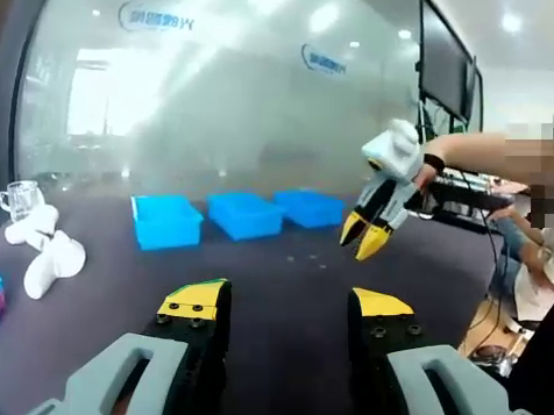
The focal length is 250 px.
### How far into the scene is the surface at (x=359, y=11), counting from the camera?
84.2cm

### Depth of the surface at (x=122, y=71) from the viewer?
48.7cm

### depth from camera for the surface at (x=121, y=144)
55.3cm

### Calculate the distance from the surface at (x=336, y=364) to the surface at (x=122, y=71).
74.9cm

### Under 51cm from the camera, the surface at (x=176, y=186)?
no

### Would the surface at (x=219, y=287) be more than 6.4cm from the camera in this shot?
yes

